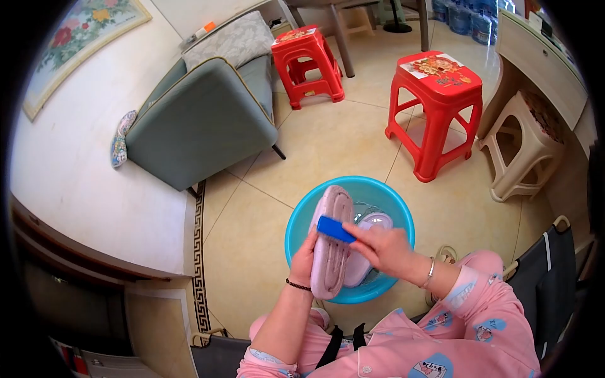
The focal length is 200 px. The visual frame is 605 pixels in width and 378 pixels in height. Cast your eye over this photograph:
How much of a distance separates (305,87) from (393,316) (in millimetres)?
1273

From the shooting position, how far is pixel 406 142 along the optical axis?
76.0 centimetres

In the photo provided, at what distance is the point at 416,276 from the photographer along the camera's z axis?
0.865 ft

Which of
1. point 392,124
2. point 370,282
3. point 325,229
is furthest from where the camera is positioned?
point 392,124

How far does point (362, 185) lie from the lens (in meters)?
0.565

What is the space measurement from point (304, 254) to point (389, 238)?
0.151m

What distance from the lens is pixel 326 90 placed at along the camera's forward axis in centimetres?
113.5

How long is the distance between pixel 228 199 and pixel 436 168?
1171mm

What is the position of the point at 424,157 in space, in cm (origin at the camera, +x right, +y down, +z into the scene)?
(49.5, -13.8, 70.2)

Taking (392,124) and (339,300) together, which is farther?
(392,124)

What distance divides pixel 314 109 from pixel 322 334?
1243 millimetres

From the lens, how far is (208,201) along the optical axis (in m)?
1.241

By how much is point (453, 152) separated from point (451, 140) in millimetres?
184

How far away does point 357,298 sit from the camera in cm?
43.0

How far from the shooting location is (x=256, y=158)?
1240 mm

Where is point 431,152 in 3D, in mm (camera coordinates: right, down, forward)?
(502, -150, 655)

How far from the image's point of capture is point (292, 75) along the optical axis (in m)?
1.345

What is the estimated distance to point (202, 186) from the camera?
1347 millimetres

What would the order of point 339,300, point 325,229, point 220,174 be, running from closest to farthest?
point 325,229 → point 339,300 → point 220,174

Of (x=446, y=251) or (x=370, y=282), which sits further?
(x=446, y=251)

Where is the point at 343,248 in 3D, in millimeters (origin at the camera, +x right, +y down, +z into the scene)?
(76, 119, 383)

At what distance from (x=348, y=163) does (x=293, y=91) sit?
0.629 m
